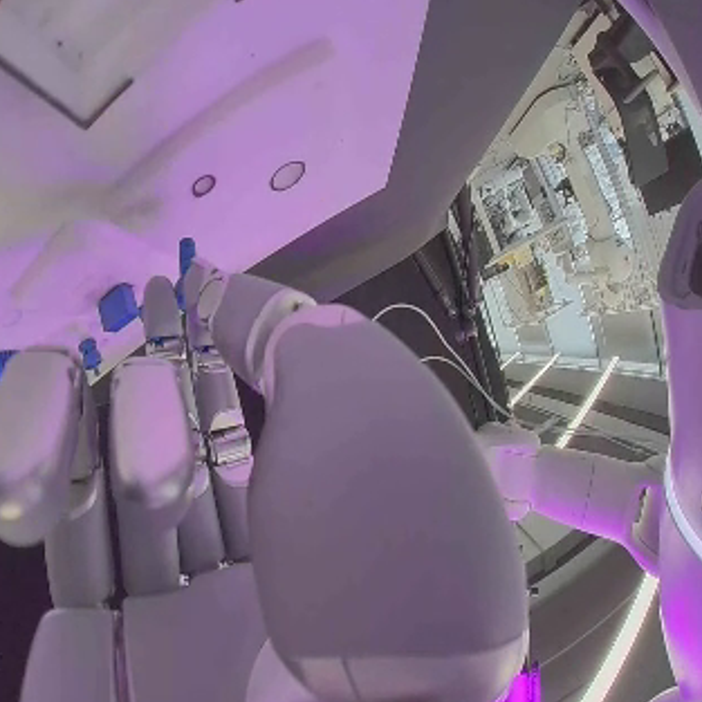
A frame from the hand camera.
Q1. Give me the range from the camera to the surface at (106, 315). Give it in metres. Digits only.
A1. 0.138

Q2. Camera-wise, the surface at (133, 263) or the surface at (359, 198), which is closer?
A2. surface at (133, 263)

Q3. Work out whether the surface at (514, 499) or the surface at (465, 333) is the more distant one.
A3. surface at (465, 333)

Q4. Tell me the distance from the camera to the surface at (12, 265). Give it in metres. Digits only.
A4. 0.075

Q5. How much distance lies between the surface at (465, 333) and the surface at (294, 214), point to point? Give it in metres. Digits only.
A5. 0.591

